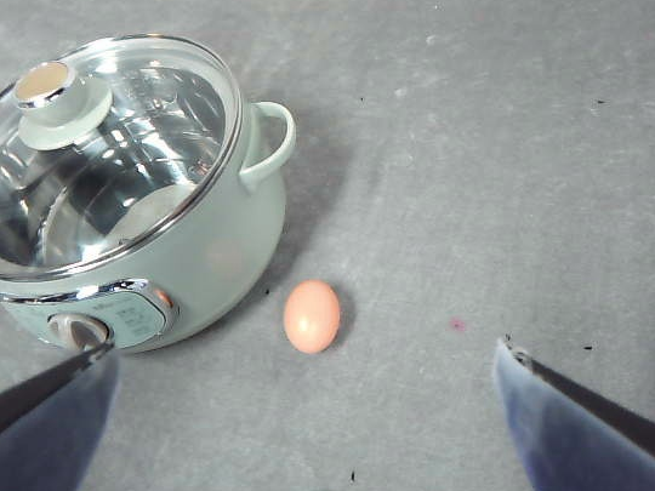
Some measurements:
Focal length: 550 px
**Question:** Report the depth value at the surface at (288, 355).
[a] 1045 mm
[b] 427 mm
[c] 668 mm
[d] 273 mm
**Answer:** b

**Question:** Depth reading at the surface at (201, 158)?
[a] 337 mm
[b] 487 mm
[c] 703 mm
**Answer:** b

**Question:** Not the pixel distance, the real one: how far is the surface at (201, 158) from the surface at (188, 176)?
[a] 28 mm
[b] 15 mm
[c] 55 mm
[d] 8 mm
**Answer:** a

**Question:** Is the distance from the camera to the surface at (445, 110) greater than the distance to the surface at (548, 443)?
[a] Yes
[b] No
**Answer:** a

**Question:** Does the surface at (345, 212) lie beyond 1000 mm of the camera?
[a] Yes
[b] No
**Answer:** b

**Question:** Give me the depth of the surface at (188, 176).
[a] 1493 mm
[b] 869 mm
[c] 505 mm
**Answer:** c

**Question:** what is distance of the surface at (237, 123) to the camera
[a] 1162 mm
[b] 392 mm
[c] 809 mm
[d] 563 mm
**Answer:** b

